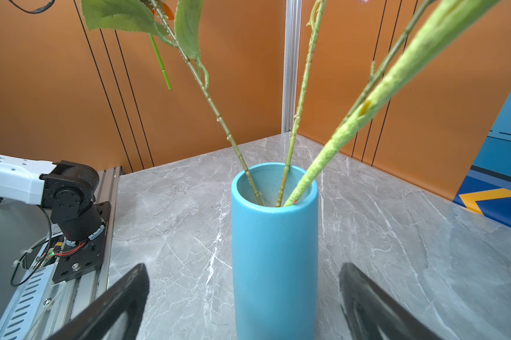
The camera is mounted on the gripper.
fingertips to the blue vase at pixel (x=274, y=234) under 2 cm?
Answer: no
